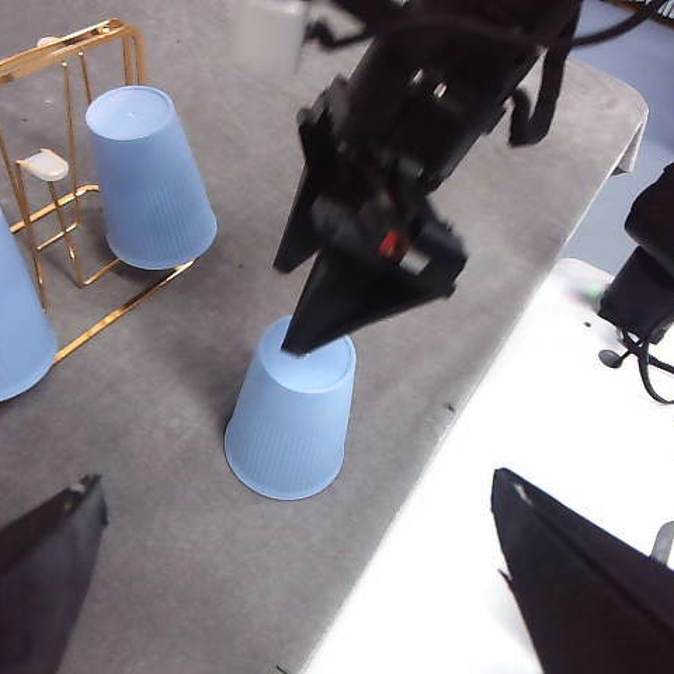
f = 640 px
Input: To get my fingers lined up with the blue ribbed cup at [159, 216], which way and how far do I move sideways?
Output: 9.8 centimetres left, approximately.
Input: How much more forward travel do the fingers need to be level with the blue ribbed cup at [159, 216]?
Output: That'd be 33.6 centimetres.
